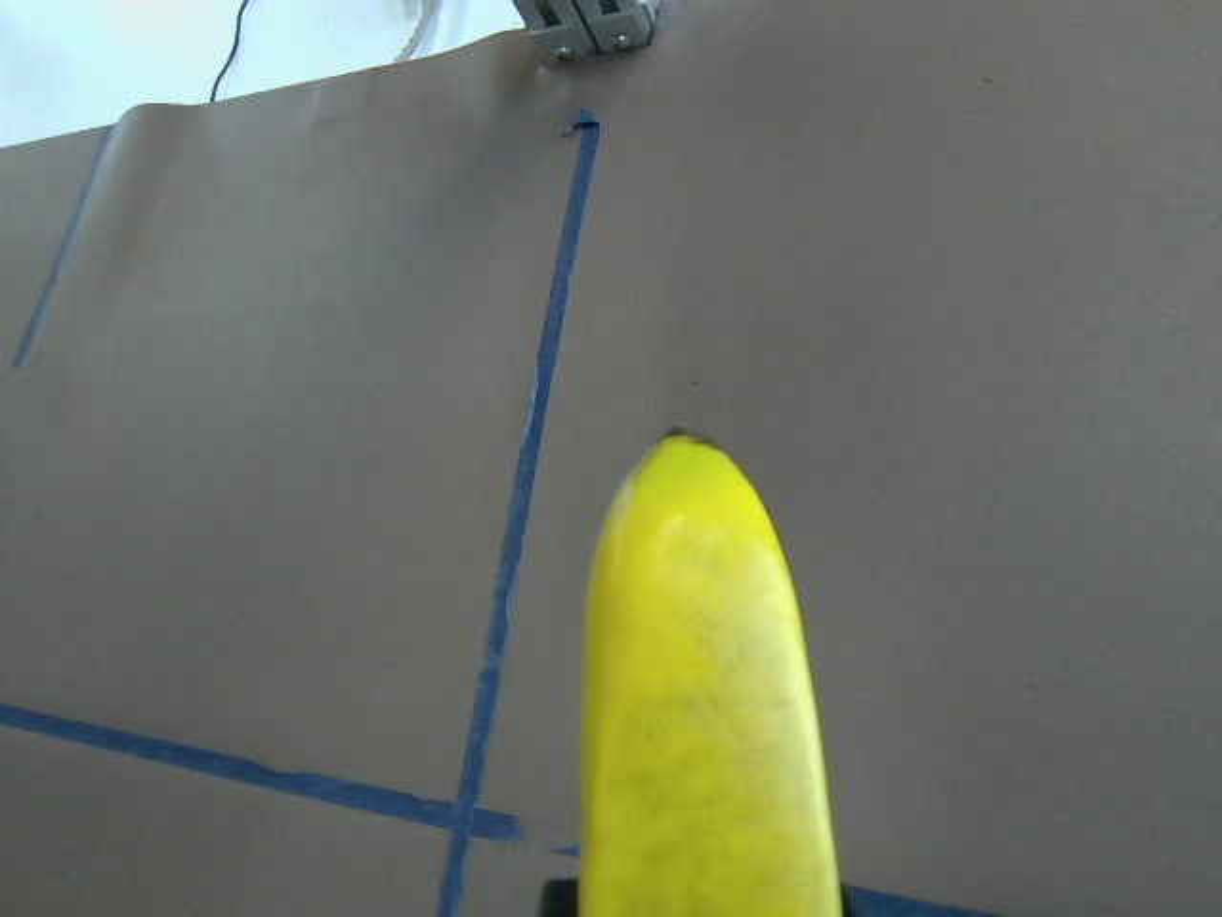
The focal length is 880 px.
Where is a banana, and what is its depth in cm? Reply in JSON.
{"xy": [707, 816], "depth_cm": 10.3}
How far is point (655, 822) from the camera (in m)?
0.105
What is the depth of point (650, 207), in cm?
41.7
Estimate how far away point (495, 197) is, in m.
0.459
